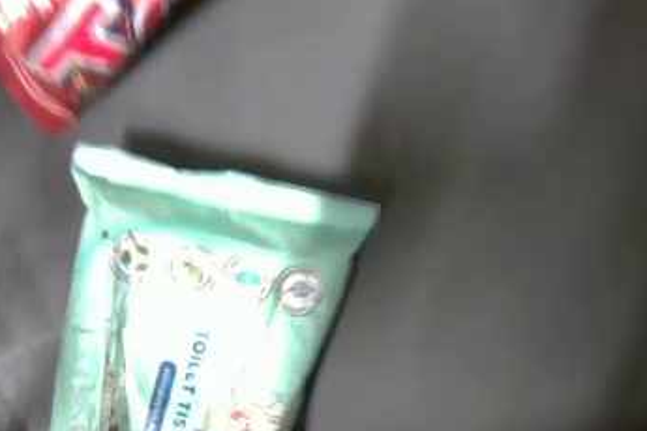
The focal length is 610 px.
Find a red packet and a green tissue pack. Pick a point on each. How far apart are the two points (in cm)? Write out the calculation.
Red packet: pixel (68, 23), depth ≈ 16.0 cm
Green tissue pack: pixel (197, 373), depth ≈ 17.8 cm
Offset in the image plane ≈ 9.9 cm
Depth offset = 17.8 − 16.0 = 1.8 cm
Straight-line distance = √(offset in the image plane² + depth offset²) = √(9.9² + 1.8²) = 10.1 cm
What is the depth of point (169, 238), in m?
0.174
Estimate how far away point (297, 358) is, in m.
0.183
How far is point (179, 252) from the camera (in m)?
0.174
